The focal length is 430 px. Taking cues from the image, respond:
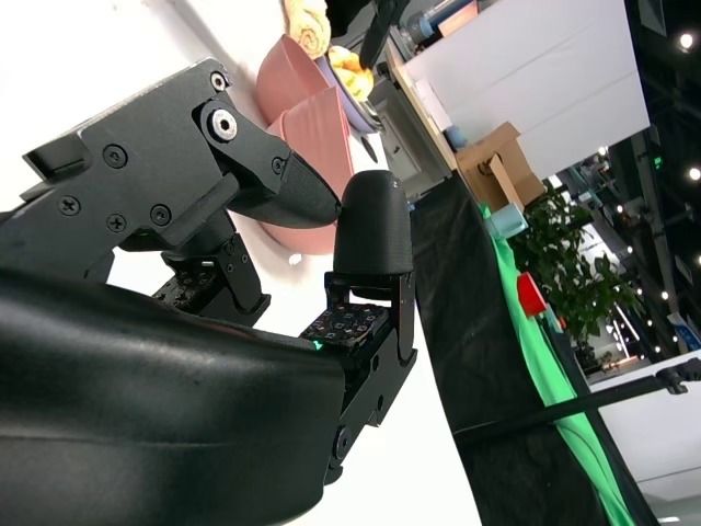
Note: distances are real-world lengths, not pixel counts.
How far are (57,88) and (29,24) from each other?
38mm

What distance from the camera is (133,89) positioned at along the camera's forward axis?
278 millimetres

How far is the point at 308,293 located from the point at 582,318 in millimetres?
3509

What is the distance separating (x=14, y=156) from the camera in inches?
7.10

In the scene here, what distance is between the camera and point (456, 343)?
906 mm

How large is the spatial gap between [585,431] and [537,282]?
116.38 inches

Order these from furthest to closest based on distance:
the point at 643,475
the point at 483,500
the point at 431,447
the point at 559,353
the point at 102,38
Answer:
1. the point at 643,475
2. the point at 559,353
3. the point at 483,500
4. the point at 431,447
5. the point at 102,38

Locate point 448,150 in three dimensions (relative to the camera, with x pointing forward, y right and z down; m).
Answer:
(1.973, 0.434, -0.524)

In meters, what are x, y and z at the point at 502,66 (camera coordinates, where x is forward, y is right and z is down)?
(2.013, 0.698, -0.934)

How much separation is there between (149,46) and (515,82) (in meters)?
2.099

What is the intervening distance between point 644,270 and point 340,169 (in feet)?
18.044

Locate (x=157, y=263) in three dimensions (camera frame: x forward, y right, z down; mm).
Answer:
(223, -102, -1)

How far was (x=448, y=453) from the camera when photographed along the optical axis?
48.7 centimetres

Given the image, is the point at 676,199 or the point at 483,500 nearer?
the point at 483,500

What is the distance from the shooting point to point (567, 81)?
2.075m

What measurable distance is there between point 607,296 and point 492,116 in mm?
1965

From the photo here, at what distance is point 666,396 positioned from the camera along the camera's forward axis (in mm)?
1693

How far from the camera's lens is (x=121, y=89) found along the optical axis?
10.50 inches

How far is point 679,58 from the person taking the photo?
348.2 centimetres

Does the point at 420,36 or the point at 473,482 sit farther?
the point at 420,36

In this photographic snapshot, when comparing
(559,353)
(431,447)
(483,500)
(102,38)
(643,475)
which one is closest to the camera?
(102,38)

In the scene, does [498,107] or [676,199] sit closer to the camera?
[498,107]

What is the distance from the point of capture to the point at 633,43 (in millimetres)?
3846
